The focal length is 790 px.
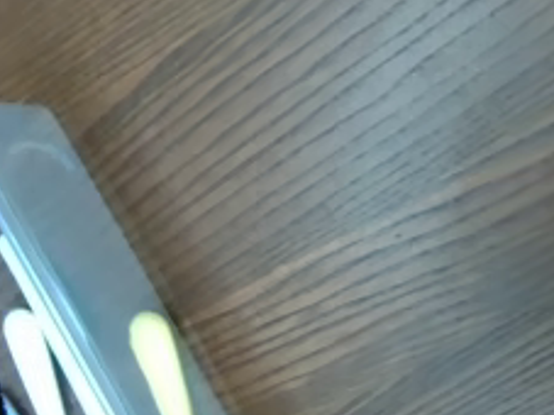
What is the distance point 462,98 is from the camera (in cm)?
35.7

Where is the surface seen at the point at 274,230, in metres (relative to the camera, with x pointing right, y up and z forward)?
(0.000, -0.010, 0.393)

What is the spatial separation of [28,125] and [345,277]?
0.553ft

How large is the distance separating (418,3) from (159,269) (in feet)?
0.609

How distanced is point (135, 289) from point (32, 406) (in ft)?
0.307

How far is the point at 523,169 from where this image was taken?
354mm

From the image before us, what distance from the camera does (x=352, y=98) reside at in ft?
1.221

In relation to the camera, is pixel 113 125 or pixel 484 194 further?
pixel 113 125

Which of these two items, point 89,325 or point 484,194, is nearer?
point 89,325

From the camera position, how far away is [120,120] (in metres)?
0.408

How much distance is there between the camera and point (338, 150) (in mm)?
378

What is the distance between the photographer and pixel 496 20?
1.141ft

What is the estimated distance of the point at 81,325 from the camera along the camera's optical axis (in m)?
0.330

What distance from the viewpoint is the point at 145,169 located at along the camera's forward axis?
0.408 m

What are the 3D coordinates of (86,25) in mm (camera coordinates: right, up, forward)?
(-97, 94, 406)

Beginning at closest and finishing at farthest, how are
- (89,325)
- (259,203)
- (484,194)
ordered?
(89,325) < (484,194) < (259,203)

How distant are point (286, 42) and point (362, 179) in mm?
75

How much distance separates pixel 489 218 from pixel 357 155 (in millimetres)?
68

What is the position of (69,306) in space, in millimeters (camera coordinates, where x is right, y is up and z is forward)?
(-82, -38, 328)

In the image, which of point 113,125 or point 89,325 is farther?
point 113,125

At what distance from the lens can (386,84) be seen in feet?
1.203

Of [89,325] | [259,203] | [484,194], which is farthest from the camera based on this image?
[259,203]

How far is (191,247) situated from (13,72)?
13.4cm
